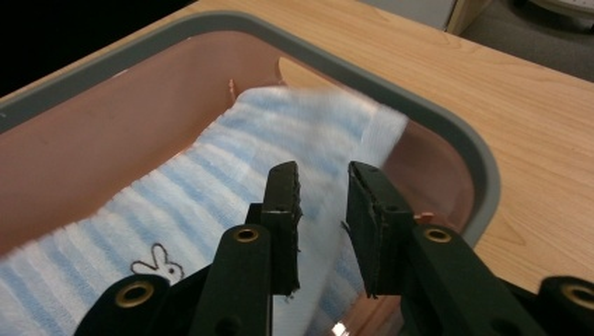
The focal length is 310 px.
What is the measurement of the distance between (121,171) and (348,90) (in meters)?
0.16

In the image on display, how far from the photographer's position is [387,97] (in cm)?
14.3

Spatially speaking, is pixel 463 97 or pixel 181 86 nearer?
pixel 181 86

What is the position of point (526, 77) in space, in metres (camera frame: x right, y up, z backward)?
(0.208, 0.082, -0.274)

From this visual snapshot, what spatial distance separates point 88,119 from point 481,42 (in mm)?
1508

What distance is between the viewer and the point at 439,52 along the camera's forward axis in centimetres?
30.1

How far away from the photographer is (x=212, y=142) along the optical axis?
21.3 cm

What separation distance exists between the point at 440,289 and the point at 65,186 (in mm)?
211

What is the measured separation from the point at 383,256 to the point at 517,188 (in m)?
0.18

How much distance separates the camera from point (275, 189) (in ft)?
0.29

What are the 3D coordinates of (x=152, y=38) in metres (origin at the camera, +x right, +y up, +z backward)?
(-0.083, 0.075, -0.174)

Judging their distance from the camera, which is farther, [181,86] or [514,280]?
[181,86]

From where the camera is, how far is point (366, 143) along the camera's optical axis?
14.2cm

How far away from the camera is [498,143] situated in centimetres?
23.0

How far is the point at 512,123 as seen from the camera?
0.793 ft

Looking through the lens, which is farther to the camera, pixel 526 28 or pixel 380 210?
pixel 526 28

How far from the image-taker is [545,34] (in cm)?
128.2

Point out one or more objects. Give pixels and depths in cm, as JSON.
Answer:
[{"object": "grey-rimmed wall", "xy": [449, 150], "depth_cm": 13.0}]
